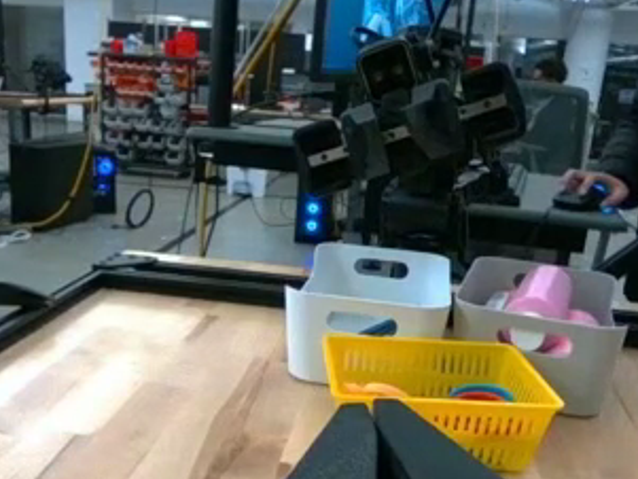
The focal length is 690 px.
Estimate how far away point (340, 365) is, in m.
0.542
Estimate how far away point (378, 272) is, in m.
0.739
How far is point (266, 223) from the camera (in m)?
4.189
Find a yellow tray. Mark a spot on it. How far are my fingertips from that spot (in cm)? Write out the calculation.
Where the fingertips would meet: pixel (366, 430), depth: about 11.0 cm
Yellow tray: pixel (427, 367), depth: about 54.7 cm
Forward = object depth - fingertip depth = 54.7 - 11.0 = 43.7 cm
Right of the fingertips: about 8.9 cm
Down from the fingertips: about 2.7 cm
Distance = sqrt(forward^2 + right^2 + down^2) = sqrt(43.7^2 + 8.9^2 + 2.7^2) = 44.7 cm
